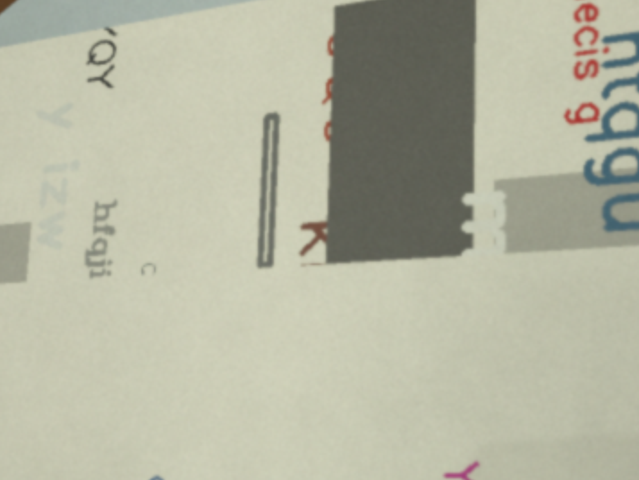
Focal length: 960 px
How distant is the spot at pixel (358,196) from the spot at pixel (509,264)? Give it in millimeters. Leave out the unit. 26
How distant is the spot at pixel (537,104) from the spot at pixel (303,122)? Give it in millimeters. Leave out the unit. 37
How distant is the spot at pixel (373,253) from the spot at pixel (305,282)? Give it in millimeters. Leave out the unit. 12
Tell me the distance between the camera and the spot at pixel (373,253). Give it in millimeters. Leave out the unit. 148
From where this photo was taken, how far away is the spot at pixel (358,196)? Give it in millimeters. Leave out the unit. 151
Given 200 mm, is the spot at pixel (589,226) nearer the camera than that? yep
